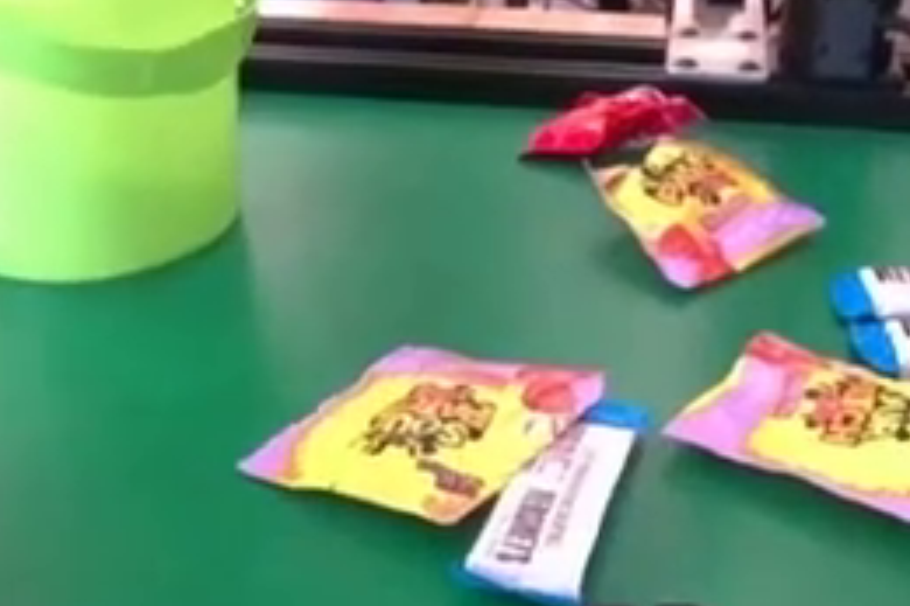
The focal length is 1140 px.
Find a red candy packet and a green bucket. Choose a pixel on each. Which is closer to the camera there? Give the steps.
Red candy packet: pixel (617, 120), depth ~ 49.8 cm
Green bucket: pixel (47, 15), depth ~ 34.4 cm
Compare the depths: 34.4 < 49.8
Answer: green bucket
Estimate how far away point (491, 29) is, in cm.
62.0
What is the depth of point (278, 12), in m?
0.642
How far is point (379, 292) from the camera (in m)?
0.408
